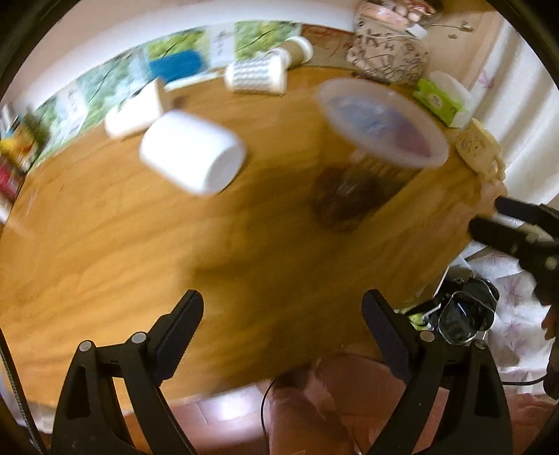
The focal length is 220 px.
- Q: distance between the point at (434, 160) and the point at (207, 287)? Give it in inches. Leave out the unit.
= 6.9
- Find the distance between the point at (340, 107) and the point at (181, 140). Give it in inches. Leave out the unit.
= 5.1
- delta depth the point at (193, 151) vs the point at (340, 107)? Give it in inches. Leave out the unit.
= 1.0
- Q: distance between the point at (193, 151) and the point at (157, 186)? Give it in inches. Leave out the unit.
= 2.9
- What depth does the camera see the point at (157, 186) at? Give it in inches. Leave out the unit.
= 7.7
